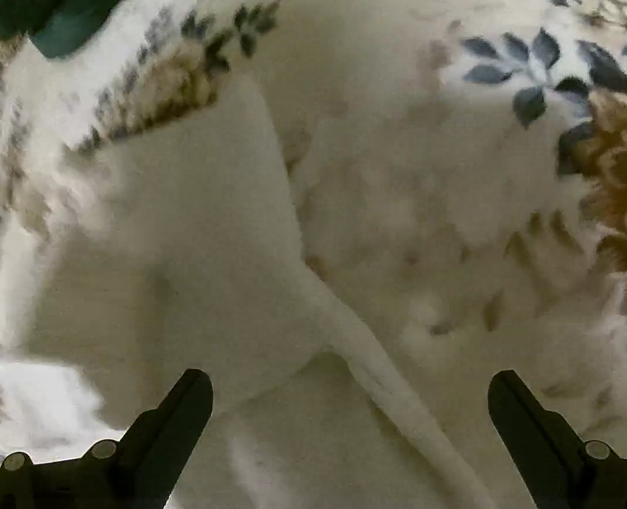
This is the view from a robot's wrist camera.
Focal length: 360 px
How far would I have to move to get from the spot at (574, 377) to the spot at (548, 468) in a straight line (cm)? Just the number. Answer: 11.1
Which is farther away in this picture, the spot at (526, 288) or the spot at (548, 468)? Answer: spot at (526, 288)
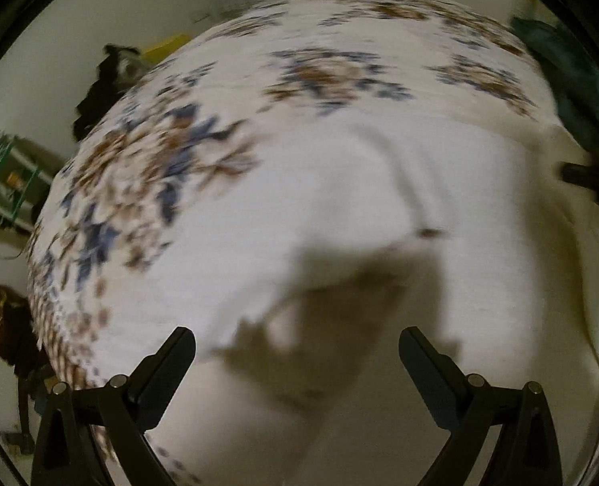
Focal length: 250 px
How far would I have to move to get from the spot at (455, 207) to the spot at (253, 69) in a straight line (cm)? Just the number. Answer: 35.9
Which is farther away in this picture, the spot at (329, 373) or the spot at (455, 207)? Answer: spot at (455, 207)
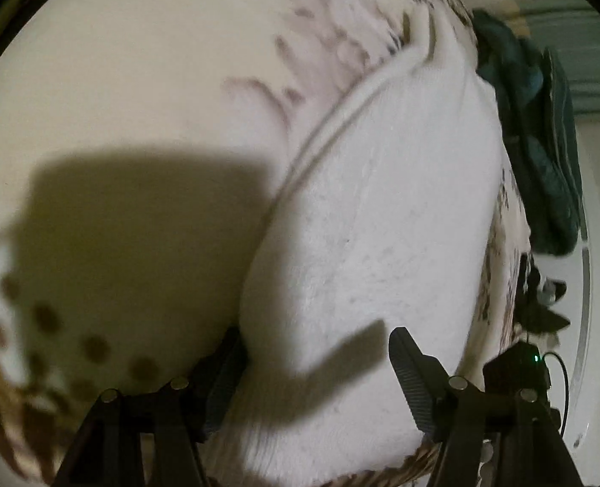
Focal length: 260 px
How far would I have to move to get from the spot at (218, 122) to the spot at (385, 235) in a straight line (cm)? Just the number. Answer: 9.2
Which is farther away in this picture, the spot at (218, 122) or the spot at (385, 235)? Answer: spot at (385, 235)
